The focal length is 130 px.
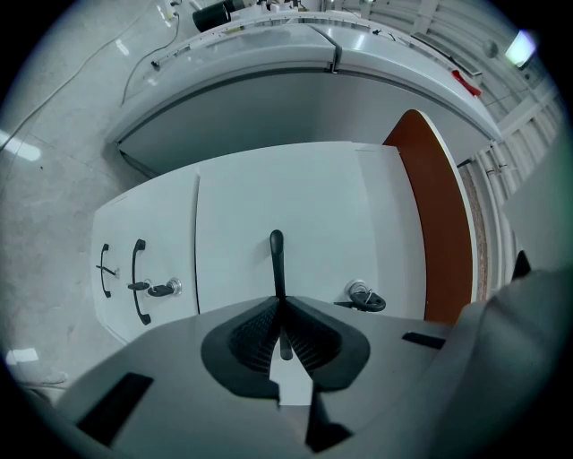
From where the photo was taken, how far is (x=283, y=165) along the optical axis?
14.7 cm

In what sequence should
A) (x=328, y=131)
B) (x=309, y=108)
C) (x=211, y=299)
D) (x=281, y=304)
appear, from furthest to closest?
(x=328, y=131) > (x=309, y=108) > (x=211, y=299) > (x=281, y=304)

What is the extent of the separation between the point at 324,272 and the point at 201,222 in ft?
0.46

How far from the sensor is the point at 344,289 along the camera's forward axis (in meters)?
0.12

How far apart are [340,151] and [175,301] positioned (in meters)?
0.27

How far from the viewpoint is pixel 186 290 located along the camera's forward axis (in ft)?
0.40

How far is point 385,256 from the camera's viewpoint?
12.3 cm

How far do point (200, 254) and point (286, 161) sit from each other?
14.2 centimetres

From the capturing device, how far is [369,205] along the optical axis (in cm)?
13.5

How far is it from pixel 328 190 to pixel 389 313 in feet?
0.50

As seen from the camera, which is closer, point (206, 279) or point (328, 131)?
point (206, 279)

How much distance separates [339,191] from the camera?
0.14 meters

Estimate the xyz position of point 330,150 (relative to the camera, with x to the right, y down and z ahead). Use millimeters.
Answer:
(54, -100, 151)

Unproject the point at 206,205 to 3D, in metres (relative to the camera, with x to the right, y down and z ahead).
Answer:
(-0.093, -0.027, 0.140)

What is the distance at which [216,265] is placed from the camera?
0.13 meters

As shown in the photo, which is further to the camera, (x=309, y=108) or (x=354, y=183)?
(x=309, y=108)

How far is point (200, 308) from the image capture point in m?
0.12
